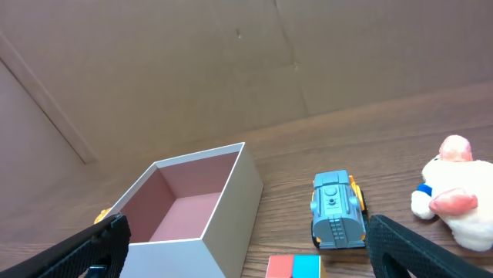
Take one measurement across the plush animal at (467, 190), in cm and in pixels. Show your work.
Real size ~ 6.8 cm
Edge pixels: (446, 223), (487, 162)
Size in the image = sqrt((487 - 446)**2 + (223 - 162)**2) = 73 px
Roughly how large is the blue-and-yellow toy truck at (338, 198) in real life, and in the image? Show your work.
Real size ~ 8.3 cm
Edge pixels: (337, 171), (340, 248)
Size in the image = sqrt((340 - 337)**2 + (248 - 171)**2) = 77 px
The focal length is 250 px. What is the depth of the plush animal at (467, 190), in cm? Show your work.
Distance = focal length * real size / size in the image = 250 * 6.8 / 73 = 23.3 cm
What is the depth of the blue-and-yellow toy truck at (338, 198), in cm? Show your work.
Distance = focal length * real size / size in the image = 250 * 8.3 / 77 = 26.9 cm
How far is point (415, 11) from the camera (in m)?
0.452
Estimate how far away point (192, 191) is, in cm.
48.4
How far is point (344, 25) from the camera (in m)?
0.498
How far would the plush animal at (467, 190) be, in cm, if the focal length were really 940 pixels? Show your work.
Distance = focal length * real size / size in the image = 940 * 6.8 / 73 = 87.6 cm
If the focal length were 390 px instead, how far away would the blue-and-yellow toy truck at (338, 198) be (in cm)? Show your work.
Distance = focal length * real size / size in the image = 390 * 8.3 / 77 = 42.0 cm
